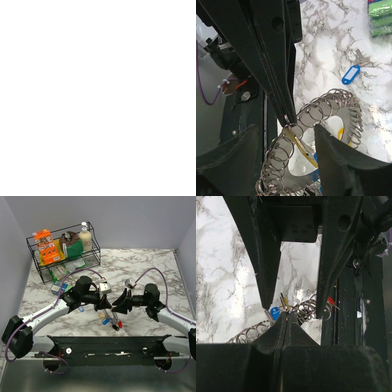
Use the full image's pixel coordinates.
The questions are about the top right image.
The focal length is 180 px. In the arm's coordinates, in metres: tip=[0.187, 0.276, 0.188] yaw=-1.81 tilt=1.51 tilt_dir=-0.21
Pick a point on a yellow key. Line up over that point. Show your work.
Yellow key: at (306, 148)
Spot straight below the gripper: (285, 128)
Offset right in the picture ≈ 0.007 m
Offset up in the picture ≈ -0.010 m
Picture right, in the arm's axes = (cos(yaw), sin(yaw)) = (cos(-1.81), sin(-1.81)) = (-0.237, -0.972)
Picture up, in the arm's axes = (-sin(yaw), cos(yaw)) = (0.972, -0.237)
Move = offset right · picture right + offset up · picture up = 0.007 · (-0.237, -0.972) + (-0.010) · (0.972, -0.237) = (-0.011, -0.004) m
Target = tip + move = (0.187, 0.276) + (-0.011, -0.004) = (0.176, 0.272) m
Distance to move = √((-0.011)² + (-0.004)²) = 0.012 m
Lined up to begin with (within 0.02 m)? 0.012 < 0.02, so yes
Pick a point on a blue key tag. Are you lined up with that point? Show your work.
Blue key tag: at (350, 74)
Spot straight below the gripper: (285, 128)
Offset right in the picture ≈ 0.061 m
Offset up in the picture ≈ 0.192 m
Picture right, in the arm's axes = (cos(yaw), sin(yaw)) = (cos(-1.81), sin(-1.81)) = (-0.237, -0.972)
Picture up, in the arm's axes = (-sin(yaw), cos(yaw)) = (0.972, -0.237)
Move = offset right · picture right + offset up · picture up = 0.061 · (-0.237, -0.972) + 0.192 · (0.972, -0.237) = (0.172, -0.105) m
Target = tip + move = (0.187, 0.276) + (0.172, -0.105) = (0.359, 0.171) m
Distance to move = √(0.172² + (-0.105)²) = 0.202 m
Lined up (within 0.02 m)? 0.202 ≥ 0.02, so no
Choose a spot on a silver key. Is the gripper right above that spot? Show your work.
Silver key: at (360, 56)
Spot straight below the gripper: (285, 128)
Offset right in the picture ≈ 0.092 m
Offset up in the picture ≈ 0.236 m
Picture right, in the arm's axes = (cos(yaw), sin(yaw)) = (cos(-1.81), sin(-1.81)) = (-0.237, -0.972)
Picture up, in the arm's axes = (-sin(yaw), cos(yaw)) = (0.972, -0.237)
Move = offset right · picture right + offset up · picture up = 0.092 · (-0.237, -0.972) + 0.236 · (0.972, -0.237) = (0.208, -0.145) m
Target = tip + move = (0.187, 0.276) + (0.208, -0.145) = (0.395, 0.131) m
Distance to move = √(0.208² + (-0.145)²) = 0.254 m
Lined up (within 0.02 m)? 0.254 ≥ 0.02, so no
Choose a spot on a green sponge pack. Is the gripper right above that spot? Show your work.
Green sponge pack: at (388, 12)
Spot straight below the gripper: (285, 128)
Offset right in the picture ≈ 0.157 m
Offset up in the picture ≈ 0.268 m
Picture right, in the arm's axes = (cos(yaw), sin(yaw)) = (cos(-1.81), sin(-1.81)) = (-0.237, -0.972)
Picture up, in the arm's axes = (-sin(yaw), cos(yaw)) = (0.972, -0.237)
Move = offset right · picture right + offset up · picture up = 0.157 · (-0.237, -0.972) + 0.268 · (0.972, -0.237) = (0.223, -0.216) m
Target = tip + move = (0.187, 0.276) + (0.223, -0.216) = (0.410, 0.060) m
Distance to move = √(0.223² + (-0.216)²) = 0.310 m
Lined up (within 0.02 m)? 0.310 ≥ 0.02, so no
